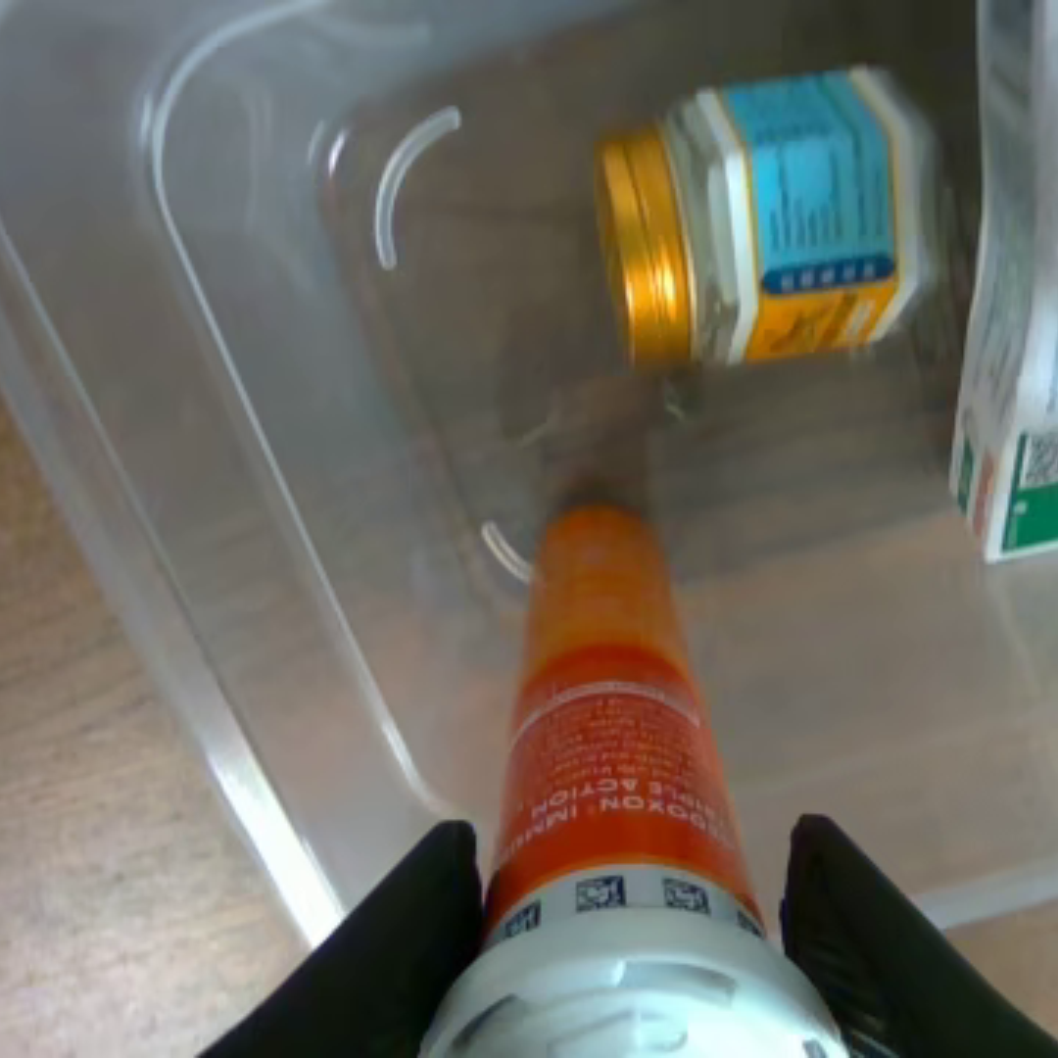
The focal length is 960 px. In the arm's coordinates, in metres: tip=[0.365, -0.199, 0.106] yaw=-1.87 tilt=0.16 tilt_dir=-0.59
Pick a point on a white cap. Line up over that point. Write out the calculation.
White cap: pixel (636, 983)
Where the gripper would land: (620, 642)
Error right in the picture ≈ -0.001 m
Error up in the picture ≈ 0.007 m (measured parallel to the ground, though from here the point appears below the landing spot)
Picture right, in the arm's axes = (cos(yaw), sin(yaw)) = (cos(-1.87), sin(-1.87)) = (-0.295, -0.956)
Picture up, in the arm's axes = (-sin(yaw), cos(yaw)) = (0.956, -0.295)
Move = error right × picture right + error up × picture up = -0.001 × (-0.295, -0.956) + 0.007 × (0.956, -0.295) = (0.007, -0.001) m
Goal = tip + move = (0.365, -0.199) + (0.007, -0.001) = (0.372, -0.200) m
Distance to move = √(0.007² + (-0.001)²) = 0.007 m
Already lined up (within 0.02 m)? 0.007 < 0.02, so yes
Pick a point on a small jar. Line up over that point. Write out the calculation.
Small jar: pixel (768, 192)
Where the gripper would land: (620, 642)
Error right in the picture ≈ 0.021 m
Error up in the picture ≈ 0.067 m
Picture right, in the arm's axes = (cos(yaw), sin(yaw)) = (cos(-1.87), sin(-1.87)) = (-0.295, -0.956)
Picture up, in the arm's axes = (-sin(yaw), cos(yaw)) = (0.956, -0.295)
Move = error right × picture right + error up × picture up = 0.021 × (-0.295, -0.956) + 0.067 × (0.956, -0.295) = (0.058, -0.040) m
Goal = tip + move = (0.365, -0.199) + (0.058, -0.040) = (0.423, -0.239) m
Distance to move = √(0.058² + (-0.040)²) = 0.070 m
Already lined up (within 0.02 m)? 0.070 ≥ 0.02, so no
